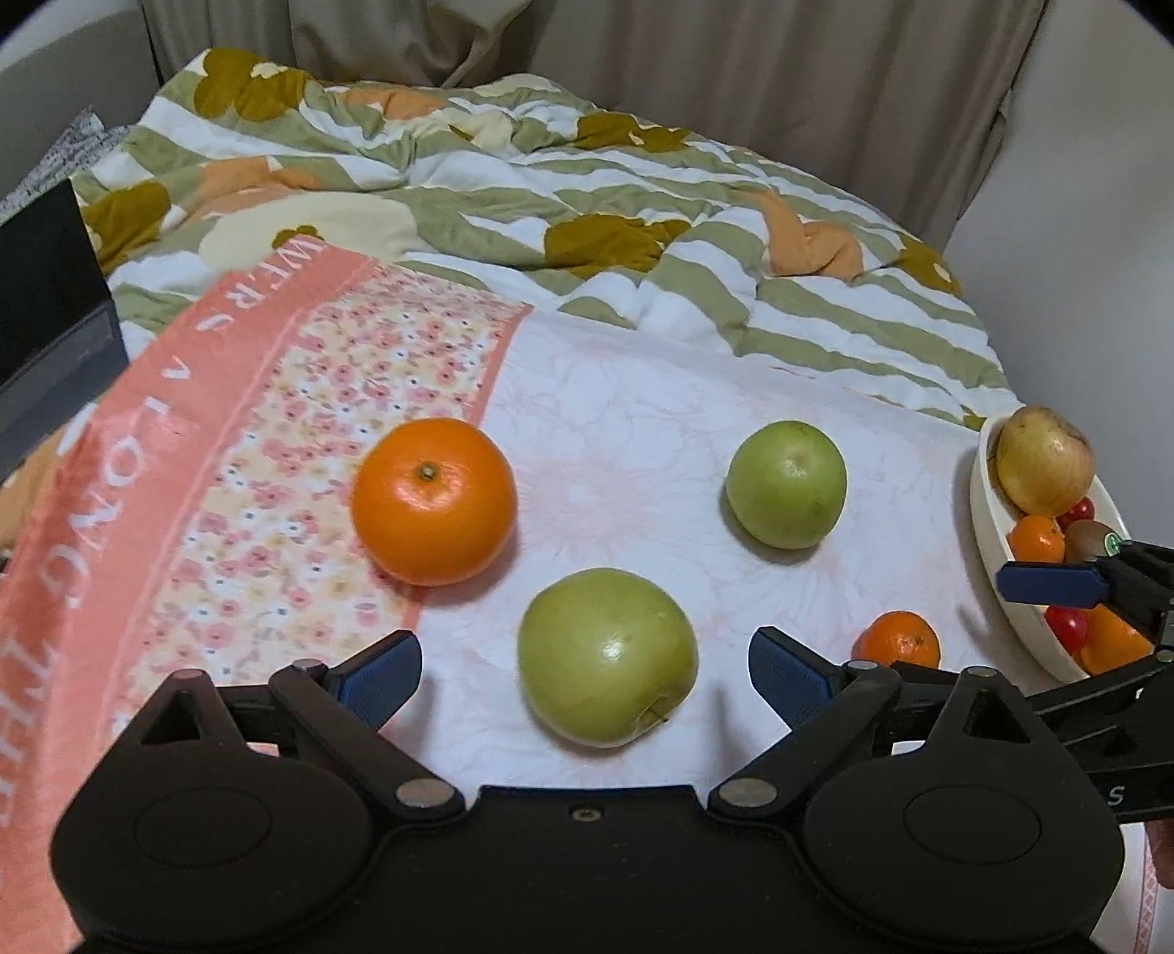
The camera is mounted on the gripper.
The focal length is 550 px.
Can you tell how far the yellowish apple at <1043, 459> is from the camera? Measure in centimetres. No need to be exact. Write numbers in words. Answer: Twenty-four centimetres
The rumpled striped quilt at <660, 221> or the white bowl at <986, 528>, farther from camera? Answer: The rumpled striped quilt
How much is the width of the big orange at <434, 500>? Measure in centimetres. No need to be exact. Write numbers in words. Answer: Six centimetres
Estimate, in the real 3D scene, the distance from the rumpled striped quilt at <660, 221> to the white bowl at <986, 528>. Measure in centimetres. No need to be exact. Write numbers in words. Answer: Sixty-four centimetres
